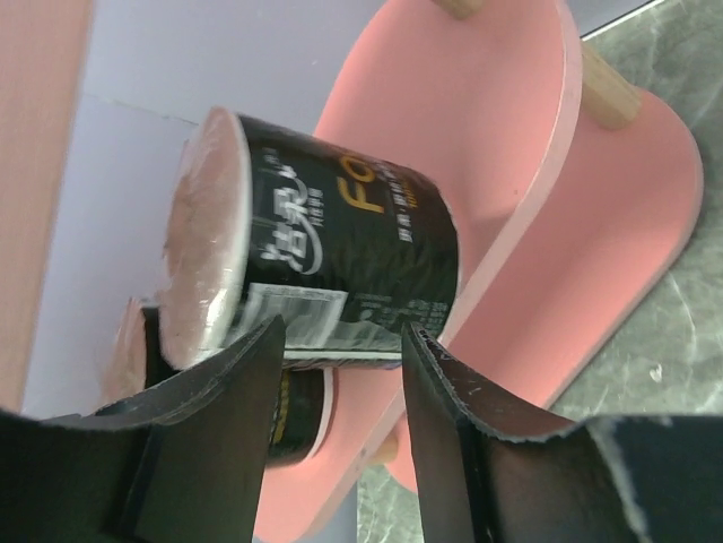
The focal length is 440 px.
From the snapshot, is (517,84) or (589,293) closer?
(517,84)

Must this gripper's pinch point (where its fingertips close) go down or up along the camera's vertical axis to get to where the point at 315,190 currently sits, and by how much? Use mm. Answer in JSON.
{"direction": "up", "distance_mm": 46}

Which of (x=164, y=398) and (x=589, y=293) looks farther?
(x=589, y=293)

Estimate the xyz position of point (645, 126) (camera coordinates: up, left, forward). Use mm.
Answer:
(101, -196, 300)

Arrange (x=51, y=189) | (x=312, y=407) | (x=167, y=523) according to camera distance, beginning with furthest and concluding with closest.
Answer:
1. (x=312, y=407)
2. (x=51, y=189)
3. (x=167, y=523)

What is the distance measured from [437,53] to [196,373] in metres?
0.20

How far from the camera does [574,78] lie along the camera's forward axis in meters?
0.17

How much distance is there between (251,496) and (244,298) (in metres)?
0.06

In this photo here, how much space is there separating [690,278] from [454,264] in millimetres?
212

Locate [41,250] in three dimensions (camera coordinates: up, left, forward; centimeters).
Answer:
(0.6, 7.5, 10.3)

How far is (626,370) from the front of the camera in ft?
1.04

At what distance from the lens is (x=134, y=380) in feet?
0.66

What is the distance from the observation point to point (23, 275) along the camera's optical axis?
0.10 m

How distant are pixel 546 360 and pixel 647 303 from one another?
0.265ft

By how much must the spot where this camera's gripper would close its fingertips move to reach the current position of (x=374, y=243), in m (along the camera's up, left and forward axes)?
(0.029, -0.011, 0.011)

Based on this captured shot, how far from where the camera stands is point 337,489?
255 mm

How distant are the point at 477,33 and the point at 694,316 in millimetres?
232

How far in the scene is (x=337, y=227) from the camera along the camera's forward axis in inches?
6.03

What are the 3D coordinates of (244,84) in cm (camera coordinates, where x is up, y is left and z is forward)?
(19.2, 11.6, 44.4)

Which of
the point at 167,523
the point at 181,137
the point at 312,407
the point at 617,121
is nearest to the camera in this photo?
the point at 167,523

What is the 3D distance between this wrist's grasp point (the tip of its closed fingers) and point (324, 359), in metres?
0.03

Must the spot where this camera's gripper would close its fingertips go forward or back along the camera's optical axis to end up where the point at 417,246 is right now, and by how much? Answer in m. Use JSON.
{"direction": "forward", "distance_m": 0.022}

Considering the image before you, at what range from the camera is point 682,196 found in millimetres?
281

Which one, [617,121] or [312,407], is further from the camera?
[617,121]

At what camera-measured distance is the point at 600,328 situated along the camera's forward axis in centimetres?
30.9

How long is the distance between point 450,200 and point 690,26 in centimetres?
25.9

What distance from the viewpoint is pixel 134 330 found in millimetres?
215
